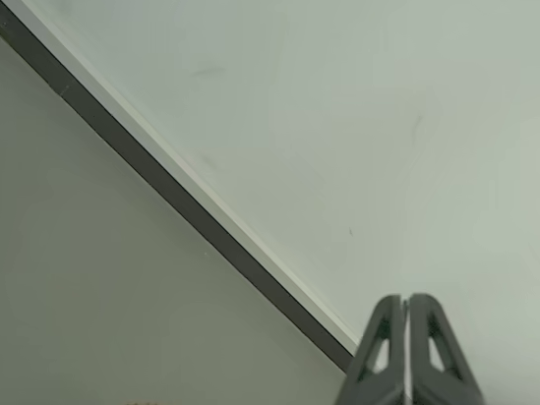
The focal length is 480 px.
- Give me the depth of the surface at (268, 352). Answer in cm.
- 75.3 centimetres
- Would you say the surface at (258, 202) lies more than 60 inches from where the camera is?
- no
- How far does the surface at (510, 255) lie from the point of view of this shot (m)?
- 0.635 metres
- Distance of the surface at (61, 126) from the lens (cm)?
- 73.7 centimetres
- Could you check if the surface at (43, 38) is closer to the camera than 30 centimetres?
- no
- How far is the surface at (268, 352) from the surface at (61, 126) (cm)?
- 42.1 centimetres
